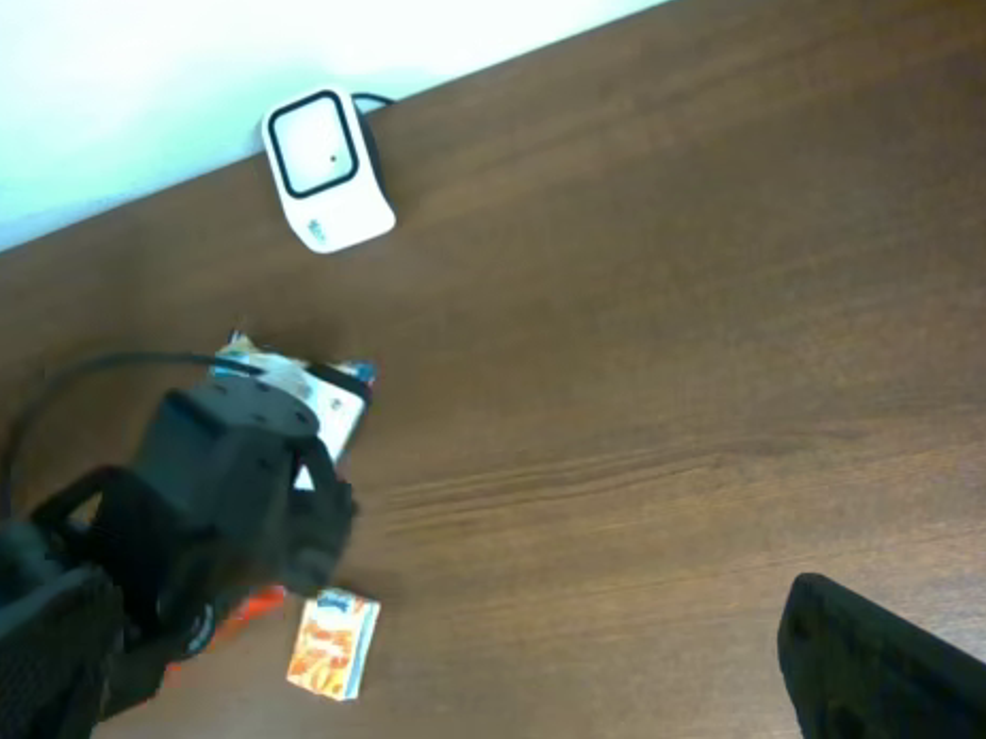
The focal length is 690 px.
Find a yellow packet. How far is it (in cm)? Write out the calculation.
Pixel: (329, 650)
Endpoints: (319, 693), (346, 592)
Size in the image = √((346 - 319)² + (693 - 592)²) = 105 px
Actual size ≈ 7.8 cm
Distance from the camera = focal length · actual size / size in the image = 690 · 7.8 / 105 = 51.3 cm
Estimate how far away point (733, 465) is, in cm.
50.3
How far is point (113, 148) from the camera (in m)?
0.702
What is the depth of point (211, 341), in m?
0.681
